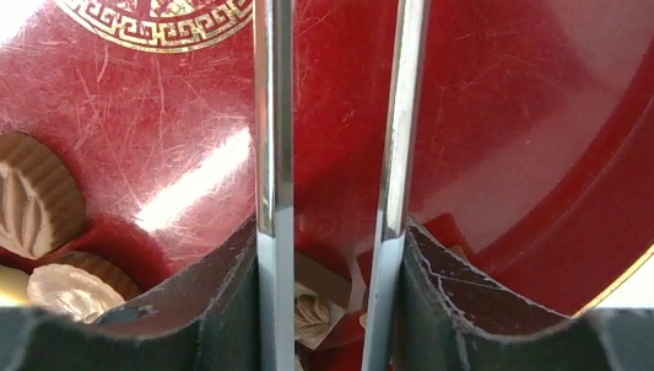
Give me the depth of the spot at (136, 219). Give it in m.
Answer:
0.161 metres
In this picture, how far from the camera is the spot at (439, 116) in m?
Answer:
0.146 metres
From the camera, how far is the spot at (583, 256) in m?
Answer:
0.147 metres
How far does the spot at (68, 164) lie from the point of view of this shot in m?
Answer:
0.154 metres
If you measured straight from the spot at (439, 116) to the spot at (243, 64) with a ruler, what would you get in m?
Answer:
0.055 metres
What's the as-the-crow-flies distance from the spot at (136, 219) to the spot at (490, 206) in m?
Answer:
0.106 metres
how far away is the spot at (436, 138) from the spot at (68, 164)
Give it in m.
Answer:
0.106 metres
